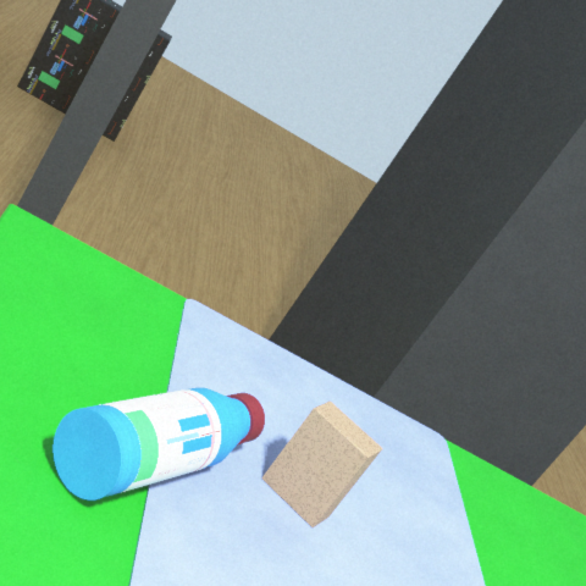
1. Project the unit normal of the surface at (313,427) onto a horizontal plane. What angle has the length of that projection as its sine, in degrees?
90
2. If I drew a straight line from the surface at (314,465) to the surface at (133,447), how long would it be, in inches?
5.5
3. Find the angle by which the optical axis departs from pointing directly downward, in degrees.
69
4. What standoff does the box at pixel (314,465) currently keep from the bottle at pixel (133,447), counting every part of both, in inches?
0.6
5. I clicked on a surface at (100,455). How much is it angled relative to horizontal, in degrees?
90
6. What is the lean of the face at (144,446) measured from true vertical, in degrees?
47
